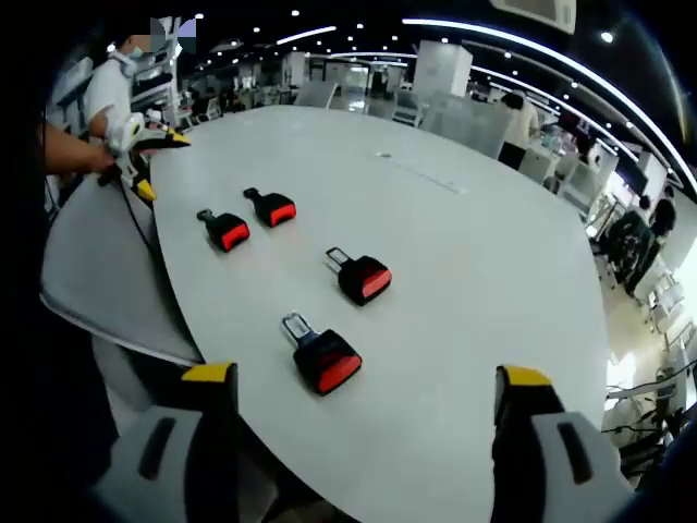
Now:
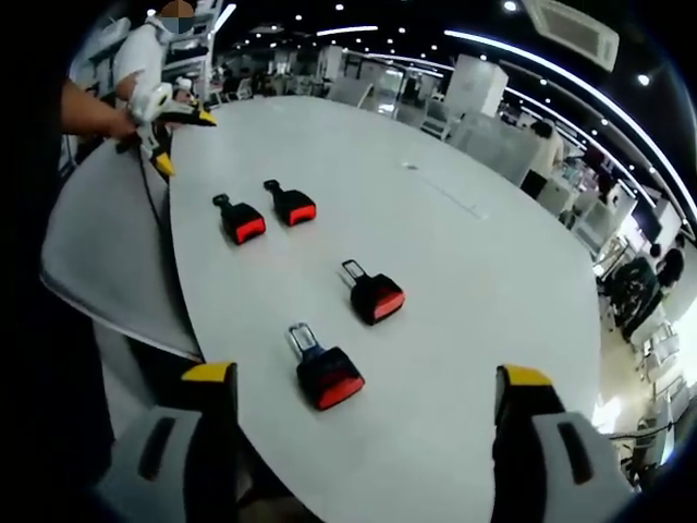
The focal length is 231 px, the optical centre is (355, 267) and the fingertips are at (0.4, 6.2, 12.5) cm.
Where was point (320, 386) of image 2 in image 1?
[318, 369]
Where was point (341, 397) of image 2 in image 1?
[340, 378]
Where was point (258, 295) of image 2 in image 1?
[249, 294]
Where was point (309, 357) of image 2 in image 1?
[304, 344]
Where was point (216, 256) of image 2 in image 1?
[205, 266]
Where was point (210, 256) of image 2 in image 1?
[200, 267]
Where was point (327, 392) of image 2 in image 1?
[325, 374]
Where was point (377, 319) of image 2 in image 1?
[367, 299]
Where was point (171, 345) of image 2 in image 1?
[171, 354]
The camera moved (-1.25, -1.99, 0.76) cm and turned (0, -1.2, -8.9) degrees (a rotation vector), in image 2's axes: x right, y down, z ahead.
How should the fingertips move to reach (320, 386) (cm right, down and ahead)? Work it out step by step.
Match in image 1: (318, 369)
Lens distortion: too large to triangulate
Estimated depth ≈ 17.6 cm
Right of the camera ≈ -3.0 cm
Down from the camera ≈ 10.0 cm
Offset = (right, down, depth) - fingertips = (-3.0, 10.0, 17.6) - (0.4, 6.2, 12.5) = (-3.4, 3.8, 5.1) cm
If I closed now, would that point be between the fingertips? no
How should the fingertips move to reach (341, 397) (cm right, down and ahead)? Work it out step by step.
Match in image 1: (340, 378)
Lens distortion: too large to triangulate
Estimated depth ≈ 18.1 cm
Right of the camera ≈ -1.3 cm
Down from the camera ≈ 11.4 cm
Offset = (right, down, depth) - fingertips = (-1.3, 11.4, 18.1) - (0.4, 6.2, 12.5) = (-1.7, 5.2, 5.6) cm
If I closed now, would that point be between the fingertips? no
